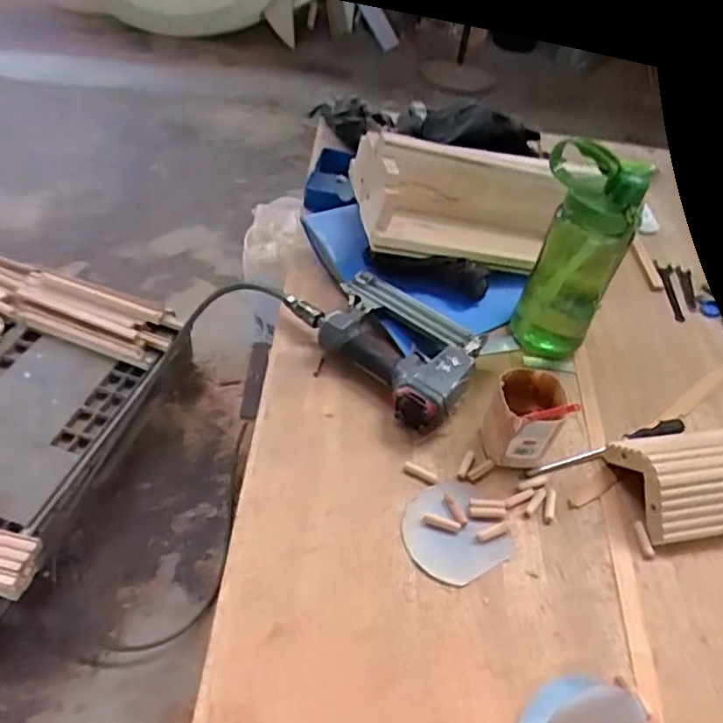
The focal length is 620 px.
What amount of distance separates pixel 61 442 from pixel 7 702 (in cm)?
51.0

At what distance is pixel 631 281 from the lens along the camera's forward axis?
1.032 meters

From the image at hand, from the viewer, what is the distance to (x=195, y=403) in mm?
1703

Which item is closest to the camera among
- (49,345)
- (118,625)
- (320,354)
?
(320,354)

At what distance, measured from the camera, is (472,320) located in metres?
0.931

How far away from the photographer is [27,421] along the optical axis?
1.369 m

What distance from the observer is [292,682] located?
544mm

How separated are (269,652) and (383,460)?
9.62 inches

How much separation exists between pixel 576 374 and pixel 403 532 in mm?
365

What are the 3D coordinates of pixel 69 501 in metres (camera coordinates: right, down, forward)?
(-0.649, 0.312, 1.378)

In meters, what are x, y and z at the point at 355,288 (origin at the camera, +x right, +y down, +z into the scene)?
(-0.008, -0.104, 0.881)

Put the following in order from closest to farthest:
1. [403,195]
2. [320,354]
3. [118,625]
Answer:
[320,354], [403,195], [118,625]

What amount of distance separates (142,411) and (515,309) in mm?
1030

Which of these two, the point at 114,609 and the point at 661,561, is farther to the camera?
the point at 114,609

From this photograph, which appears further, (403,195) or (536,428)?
(403,195)

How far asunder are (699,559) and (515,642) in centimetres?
24.1

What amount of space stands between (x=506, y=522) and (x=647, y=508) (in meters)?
0.154

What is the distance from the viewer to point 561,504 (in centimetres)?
70.4

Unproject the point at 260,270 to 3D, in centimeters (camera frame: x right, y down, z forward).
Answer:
(-25.5, -22.9, 156.4)

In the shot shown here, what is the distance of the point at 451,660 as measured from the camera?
57.2cm

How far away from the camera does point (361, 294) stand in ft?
2.880

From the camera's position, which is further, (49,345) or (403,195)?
(49,345)

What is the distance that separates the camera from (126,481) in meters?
1.508
